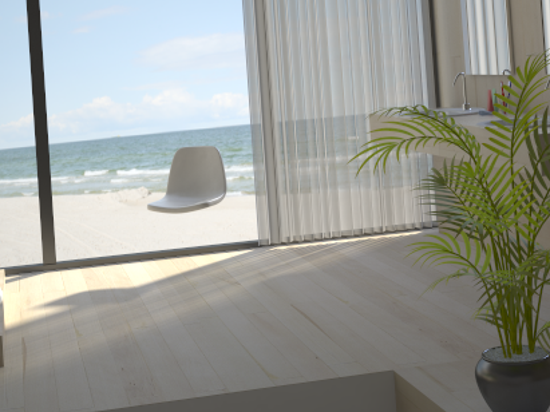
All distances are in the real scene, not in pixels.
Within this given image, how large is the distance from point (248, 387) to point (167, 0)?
1337 centimetres

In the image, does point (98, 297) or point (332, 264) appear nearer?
point (98, 297)

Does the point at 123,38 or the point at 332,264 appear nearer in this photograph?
the point at 332,264

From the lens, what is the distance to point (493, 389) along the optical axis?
368 cm

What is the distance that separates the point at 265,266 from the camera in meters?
6.73

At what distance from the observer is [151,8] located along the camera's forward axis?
1717 cm

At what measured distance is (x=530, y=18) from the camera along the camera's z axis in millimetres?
6069

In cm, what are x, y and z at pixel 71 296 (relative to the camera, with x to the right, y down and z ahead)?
(-105, 46, 631)

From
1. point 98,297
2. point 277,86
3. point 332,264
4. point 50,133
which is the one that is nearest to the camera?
point 98,297

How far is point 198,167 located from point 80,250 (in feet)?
35.4

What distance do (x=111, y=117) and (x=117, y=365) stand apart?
12706 millimetres

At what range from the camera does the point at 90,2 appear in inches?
671

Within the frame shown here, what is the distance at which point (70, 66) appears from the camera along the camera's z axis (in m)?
17.1

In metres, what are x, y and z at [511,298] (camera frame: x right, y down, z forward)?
(0.68, 0.26, 3.47)

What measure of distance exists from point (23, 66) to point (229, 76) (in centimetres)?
296

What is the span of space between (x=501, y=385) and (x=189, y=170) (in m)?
3.58

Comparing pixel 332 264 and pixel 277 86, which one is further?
pixel 277 86

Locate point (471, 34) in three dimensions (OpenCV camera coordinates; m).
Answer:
(1.15, -0.99, 6.82)

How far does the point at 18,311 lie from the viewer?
6042 millimetres

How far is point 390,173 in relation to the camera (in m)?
7.37

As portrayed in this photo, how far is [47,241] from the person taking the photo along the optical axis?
7.11 meters

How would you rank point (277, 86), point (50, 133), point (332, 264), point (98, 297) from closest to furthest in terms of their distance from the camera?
1. point (98, 297)
2. point (332, 264)
3. point (277, 86)
4. point (50, 133)

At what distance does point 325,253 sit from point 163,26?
10774 mm
